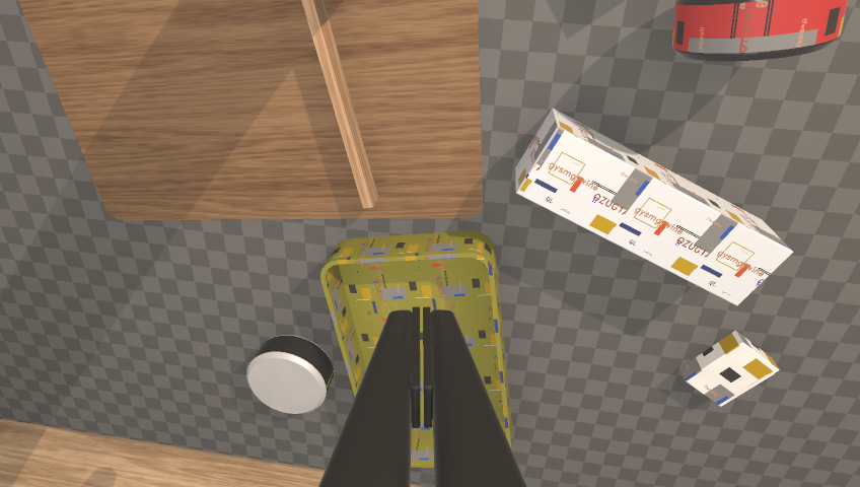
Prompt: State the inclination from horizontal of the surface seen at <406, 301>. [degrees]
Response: 0°.

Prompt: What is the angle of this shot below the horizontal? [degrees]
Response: 60°.

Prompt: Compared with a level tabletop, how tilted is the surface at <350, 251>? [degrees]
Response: 90°.

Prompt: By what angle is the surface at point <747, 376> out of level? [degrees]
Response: 0°.

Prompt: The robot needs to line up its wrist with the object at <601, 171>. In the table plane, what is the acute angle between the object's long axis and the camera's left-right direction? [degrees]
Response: 26°.

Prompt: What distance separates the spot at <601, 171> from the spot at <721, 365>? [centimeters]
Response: 23.7 centimetres.

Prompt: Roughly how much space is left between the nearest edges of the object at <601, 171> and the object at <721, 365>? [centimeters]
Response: 6.9 centimetres.

